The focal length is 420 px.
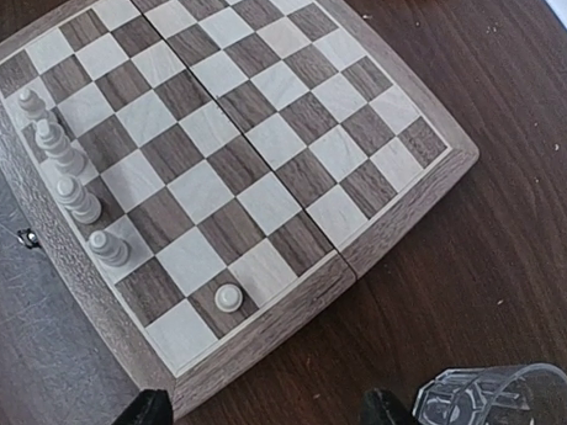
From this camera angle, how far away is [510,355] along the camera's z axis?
0.938ft

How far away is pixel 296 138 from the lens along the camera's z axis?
0.876ft

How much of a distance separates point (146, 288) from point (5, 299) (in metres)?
0.10

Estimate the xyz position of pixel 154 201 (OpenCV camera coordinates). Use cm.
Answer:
(-7.6, -0.6, 24.0)

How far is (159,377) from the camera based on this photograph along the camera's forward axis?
0.22 m

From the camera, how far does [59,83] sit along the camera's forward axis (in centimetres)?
24.6

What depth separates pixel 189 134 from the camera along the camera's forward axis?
0.25 m

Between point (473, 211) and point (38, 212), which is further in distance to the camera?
point (473, 211)

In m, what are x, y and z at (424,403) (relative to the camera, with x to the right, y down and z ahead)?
(0.097, 0.130, 0.256)

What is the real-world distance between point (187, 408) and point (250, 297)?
0.07 metres

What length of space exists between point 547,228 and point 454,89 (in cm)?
15.0

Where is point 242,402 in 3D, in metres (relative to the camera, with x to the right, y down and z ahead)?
(-0.025, 0.119, 0.245)

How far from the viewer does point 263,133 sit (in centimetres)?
26.3

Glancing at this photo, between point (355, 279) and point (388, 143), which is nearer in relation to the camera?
point (355, 279)

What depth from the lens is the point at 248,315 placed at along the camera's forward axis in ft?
0.77

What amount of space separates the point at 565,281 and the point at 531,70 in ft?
0.71

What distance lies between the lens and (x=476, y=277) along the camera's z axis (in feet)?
0.97

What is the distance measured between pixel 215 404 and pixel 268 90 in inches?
8.14

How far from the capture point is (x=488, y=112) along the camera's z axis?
33.9 cm

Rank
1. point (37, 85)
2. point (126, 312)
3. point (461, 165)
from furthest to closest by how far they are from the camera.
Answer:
point (461, 165) > point (37, 85) > point (126, 312)

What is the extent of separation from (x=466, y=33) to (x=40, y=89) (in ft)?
1.24

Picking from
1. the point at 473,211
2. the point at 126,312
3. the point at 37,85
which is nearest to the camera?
the point at 126,312

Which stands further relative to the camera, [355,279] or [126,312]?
[355,279]
